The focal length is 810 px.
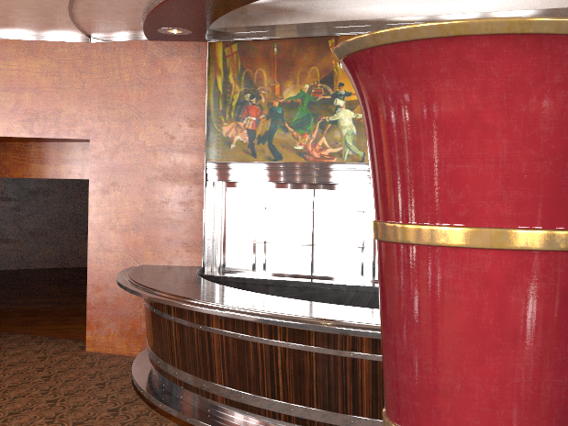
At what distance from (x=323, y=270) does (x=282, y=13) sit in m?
2.79

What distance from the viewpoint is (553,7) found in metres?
7.69

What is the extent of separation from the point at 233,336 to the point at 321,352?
825 mm

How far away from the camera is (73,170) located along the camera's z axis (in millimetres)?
10002

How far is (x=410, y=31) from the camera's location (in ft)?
2.63

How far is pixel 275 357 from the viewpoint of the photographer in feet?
19.2

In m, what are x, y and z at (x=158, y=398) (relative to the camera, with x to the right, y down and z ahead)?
(-1.07, 1.59, 6.91)

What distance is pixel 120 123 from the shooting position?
30.2 ft

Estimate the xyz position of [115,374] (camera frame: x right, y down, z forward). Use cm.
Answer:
(-172, 164, 826)

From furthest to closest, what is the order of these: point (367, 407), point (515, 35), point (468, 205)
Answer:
point (367, 407) → point (468, 205) → point (515, 35)

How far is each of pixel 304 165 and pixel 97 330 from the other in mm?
3084

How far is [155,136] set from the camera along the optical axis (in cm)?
909

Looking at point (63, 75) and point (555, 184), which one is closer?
point (555, 184)

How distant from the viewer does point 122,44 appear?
919 cm

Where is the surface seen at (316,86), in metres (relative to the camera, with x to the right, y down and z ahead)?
(0.34, -1.33, 8.64)

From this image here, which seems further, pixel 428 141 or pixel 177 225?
pixel 177 225

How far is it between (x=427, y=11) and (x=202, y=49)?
2.51 m

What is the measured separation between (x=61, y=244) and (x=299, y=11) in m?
13.0

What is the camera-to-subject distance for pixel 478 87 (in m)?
0.80

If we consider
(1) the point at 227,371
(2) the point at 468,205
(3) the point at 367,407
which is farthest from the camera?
(1) the point at 227,371

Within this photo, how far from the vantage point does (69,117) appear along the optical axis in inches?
368

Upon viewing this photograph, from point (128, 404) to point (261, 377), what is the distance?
5.63 ft
